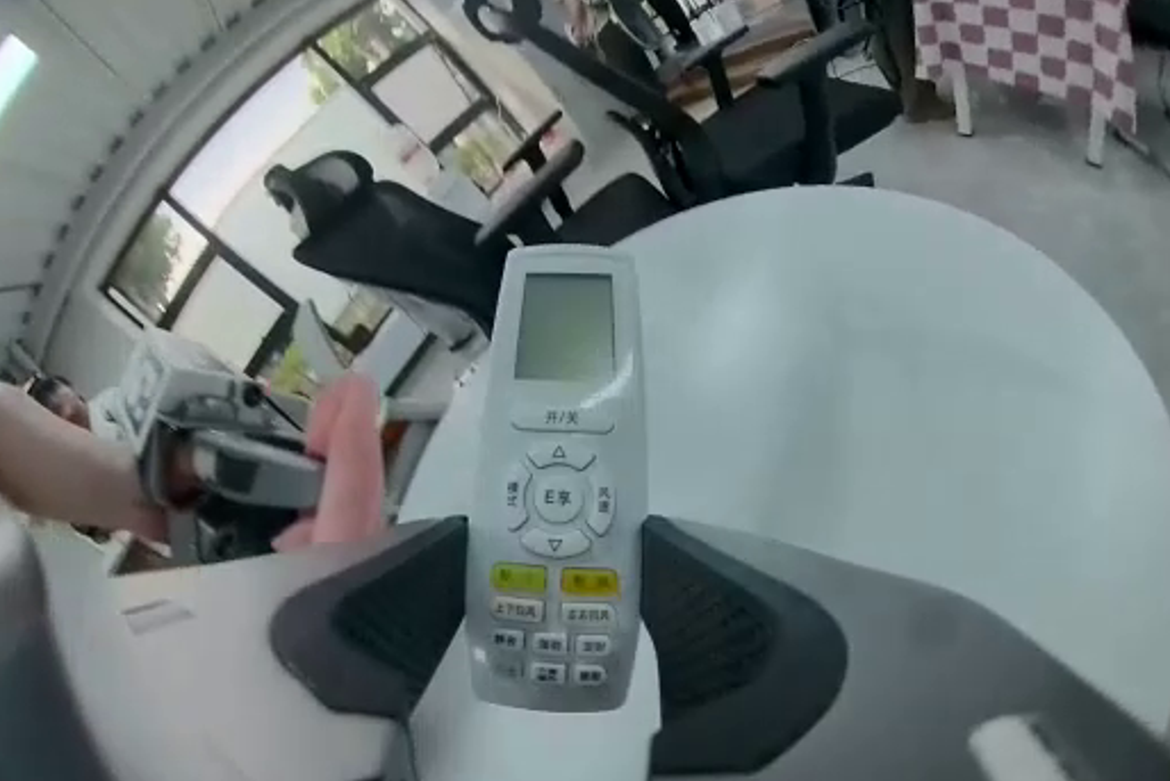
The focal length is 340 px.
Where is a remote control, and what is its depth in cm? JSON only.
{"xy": [558, 506], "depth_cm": 8.9}
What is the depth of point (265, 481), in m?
0.15
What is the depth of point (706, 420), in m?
0.17
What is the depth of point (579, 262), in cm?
10.8
